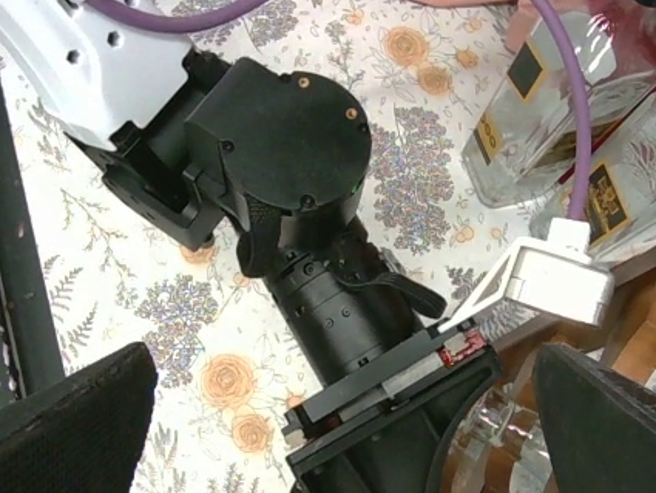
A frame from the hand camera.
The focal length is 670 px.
the point at (x=179, y=159) distance from lens:
319 mm
camera range to the point at (x=87, y=442):
111 mm
the point at (x=192, y=138) depth value:
273 mm
the point at (x=320, y=305)–the point at (x=218, y=317) distance:
214 mm
